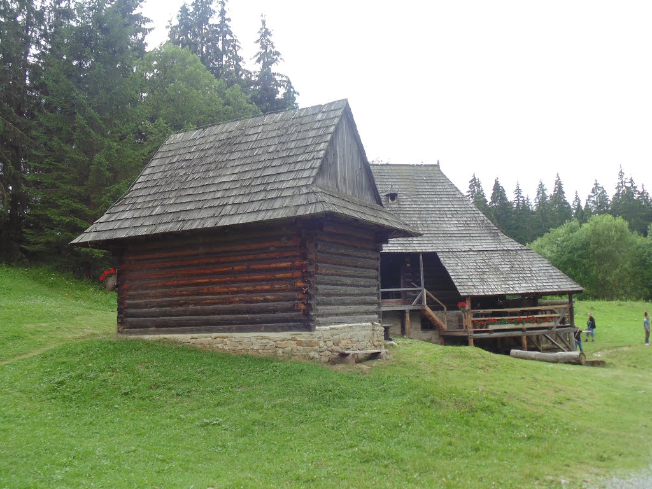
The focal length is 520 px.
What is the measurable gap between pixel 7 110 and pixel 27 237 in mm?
6672

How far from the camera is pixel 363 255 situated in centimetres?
1480

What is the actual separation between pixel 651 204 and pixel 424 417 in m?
67.8

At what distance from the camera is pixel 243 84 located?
4403 cm

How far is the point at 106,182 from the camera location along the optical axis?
26.7 meters

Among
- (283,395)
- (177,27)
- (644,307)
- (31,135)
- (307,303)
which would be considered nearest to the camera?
(283,395)

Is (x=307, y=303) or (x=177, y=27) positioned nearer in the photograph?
(x=307, y=303)

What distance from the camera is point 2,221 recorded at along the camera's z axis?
82.5ft

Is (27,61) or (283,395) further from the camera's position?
(27,61)

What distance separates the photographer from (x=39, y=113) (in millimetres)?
27719

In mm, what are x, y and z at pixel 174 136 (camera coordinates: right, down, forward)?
(-5417, -3850, 18406)

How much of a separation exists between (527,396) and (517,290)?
36.5 ft

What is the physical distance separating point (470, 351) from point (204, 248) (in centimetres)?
802

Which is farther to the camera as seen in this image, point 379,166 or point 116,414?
point 379,166

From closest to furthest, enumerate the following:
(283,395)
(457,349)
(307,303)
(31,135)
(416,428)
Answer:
(416,428), (283,395), (307,303), (457,349), (31,135)

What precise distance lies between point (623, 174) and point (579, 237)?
19.9 meters

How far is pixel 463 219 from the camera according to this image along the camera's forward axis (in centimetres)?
2503

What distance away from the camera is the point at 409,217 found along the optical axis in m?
24.9

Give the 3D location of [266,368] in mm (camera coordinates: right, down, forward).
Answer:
(-1318, 2742, 11422)

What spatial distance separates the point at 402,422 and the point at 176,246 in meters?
8.33

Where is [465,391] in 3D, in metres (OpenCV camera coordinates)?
(2.68, 2.82, 9.88)

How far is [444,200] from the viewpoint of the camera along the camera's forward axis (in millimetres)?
26188

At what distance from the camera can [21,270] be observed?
25.5m
